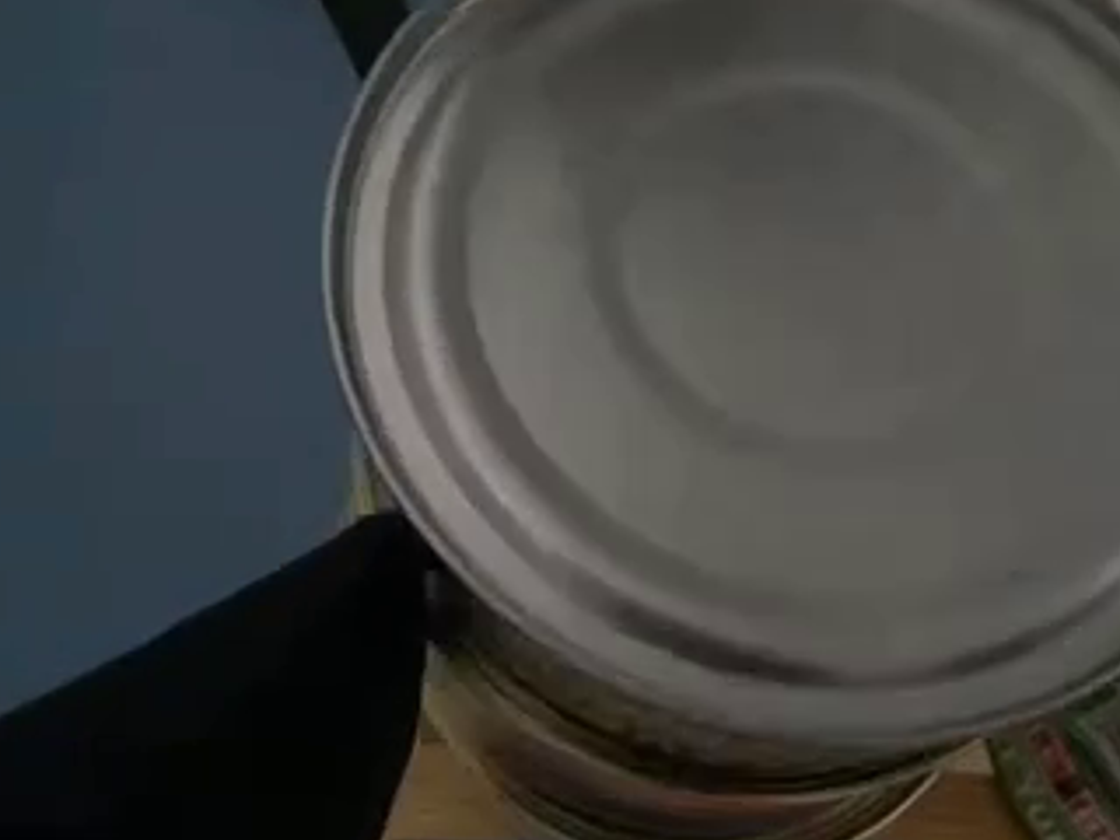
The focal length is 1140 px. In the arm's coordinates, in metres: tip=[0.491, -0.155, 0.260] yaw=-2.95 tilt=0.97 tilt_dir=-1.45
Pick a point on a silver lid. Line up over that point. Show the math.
Silver lid: pixel (806, 274)
Going straight down, the gripper lands at: (789, 558)
Error right in the image: about -0.002 m
Error up in the image: about 0.014 m
Image right, in the arm's axes = (cos(yaw), sin(yaw)) = (cos(-2.95), sin(-2.95)) = (-0.982, -0.190)
Image up, in the arm's axes = (-sin(yaw), cos(yaw)) = (0.190, -0.982)
Move = error right * image right + error up * image up = -0.002 * (-0.982, -0.190) + 0.014 * (0.190, -0.982) = (0.005, -0.013) m
Goal = tip + move = (0.491, -0.155) + (0.005, -0.013) = (0.496, -0.168) m
Distance to move = sqrt(0.005^2 + (-0.013)^2) = 0.014 m
Lined up before the move (within 0.02 m)? 0.014 < 0.02, so yes
